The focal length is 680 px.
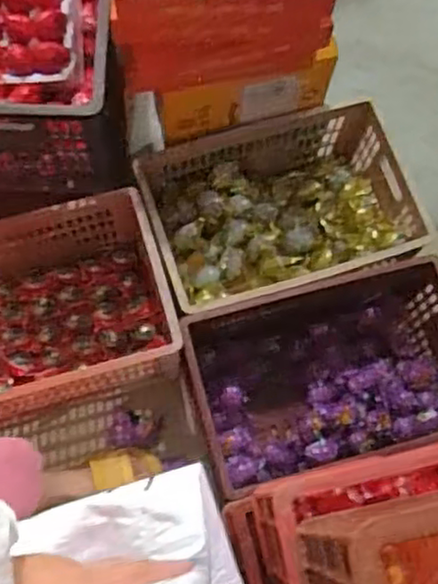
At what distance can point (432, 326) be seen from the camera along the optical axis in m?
1.243

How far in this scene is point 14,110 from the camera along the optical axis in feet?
3.274

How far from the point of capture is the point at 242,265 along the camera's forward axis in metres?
1.290

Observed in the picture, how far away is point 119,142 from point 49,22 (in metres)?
0.229

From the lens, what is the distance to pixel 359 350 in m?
1.332

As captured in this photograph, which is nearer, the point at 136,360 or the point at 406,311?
the point at 136,360

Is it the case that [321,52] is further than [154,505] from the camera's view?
Yes

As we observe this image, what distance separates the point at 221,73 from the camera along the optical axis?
3.543ft

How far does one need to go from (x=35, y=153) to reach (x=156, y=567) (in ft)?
2.644

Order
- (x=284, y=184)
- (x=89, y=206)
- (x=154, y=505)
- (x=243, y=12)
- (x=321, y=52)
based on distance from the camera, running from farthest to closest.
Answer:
(x=284, y=184) → (x=89, y=206) → (x=321, y=52) → (x=243, y=12) → (x=154, y=505)

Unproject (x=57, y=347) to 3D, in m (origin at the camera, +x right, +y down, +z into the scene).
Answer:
(-0.315, 0.109, 1.319)

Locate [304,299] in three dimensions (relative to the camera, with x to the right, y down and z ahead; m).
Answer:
(0.163, 0.015, 1.310)

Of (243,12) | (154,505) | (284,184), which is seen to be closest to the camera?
(154,505)

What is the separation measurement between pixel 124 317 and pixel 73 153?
358 millimetres

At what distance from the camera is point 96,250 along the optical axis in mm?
1380

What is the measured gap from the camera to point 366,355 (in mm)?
1332

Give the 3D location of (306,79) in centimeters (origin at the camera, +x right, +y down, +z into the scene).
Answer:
(15.1, -36.5, 119.9)

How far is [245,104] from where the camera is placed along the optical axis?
121.6 centimetres

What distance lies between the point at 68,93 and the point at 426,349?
31.31 inches

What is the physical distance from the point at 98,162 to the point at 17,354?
412mm

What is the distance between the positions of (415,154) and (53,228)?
771 mm

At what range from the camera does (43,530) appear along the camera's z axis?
0.557 m
